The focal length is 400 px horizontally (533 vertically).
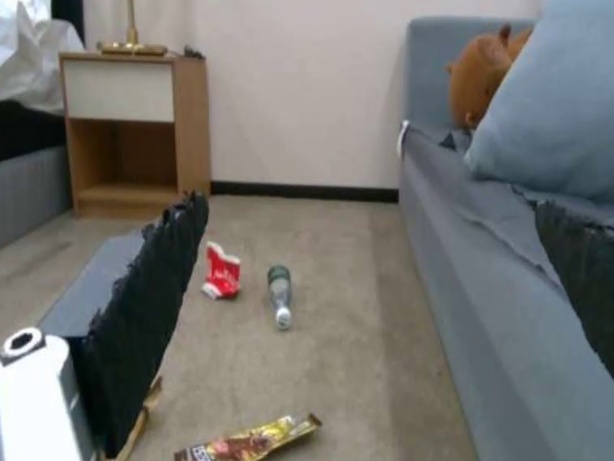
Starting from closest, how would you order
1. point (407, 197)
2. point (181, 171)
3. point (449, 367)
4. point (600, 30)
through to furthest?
point (600, 30)
point (449, 367)
point (407, 197)
point (181, 171)

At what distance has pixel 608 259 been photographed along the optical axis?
85 mm

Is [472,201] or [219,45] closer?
[472,201]

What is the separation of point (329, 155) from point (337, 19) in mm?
422

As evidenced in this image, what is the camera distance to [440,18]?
1.43 meters

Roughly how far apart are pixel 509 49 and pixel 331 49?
0.72m

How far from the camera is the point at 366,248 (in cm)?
130.0

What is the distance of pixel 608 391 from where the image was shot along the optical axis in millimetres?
266

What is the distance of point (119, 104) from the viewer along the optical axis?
1.38 meters

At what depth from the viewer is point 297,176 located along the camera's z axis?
172.7 cm

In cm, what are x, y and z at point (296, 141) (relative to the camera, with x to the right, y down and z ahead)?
(-4.1, -29.0, 169.8)

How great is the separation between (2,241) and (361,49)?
51.92 inches

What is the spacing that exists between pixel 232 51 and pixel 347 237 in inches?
31.09

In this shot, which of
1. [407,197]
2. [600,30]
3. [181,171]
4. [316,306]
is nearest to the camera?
[600,30]

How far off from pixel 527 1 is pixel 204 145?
1.38 metres

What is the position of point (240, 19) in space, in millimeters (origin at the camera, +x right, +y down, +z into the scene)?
(-274, -654, 1624)

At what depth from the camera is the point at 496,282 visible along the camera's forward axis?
0.45m

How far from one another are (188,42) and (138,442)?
1.34 metres

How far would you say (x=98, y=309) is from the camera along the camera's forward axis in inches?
2.99

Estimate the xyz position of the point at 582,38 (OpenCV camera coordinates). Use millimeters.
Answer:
(424, -221, 561)

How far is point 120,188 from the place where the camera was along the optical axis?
1557 mm

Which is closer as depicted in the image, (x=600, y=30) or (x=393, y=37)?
(x=600, y=30)

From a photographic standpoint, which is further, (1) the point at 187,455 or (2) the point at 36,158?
(2) the point at 36,158
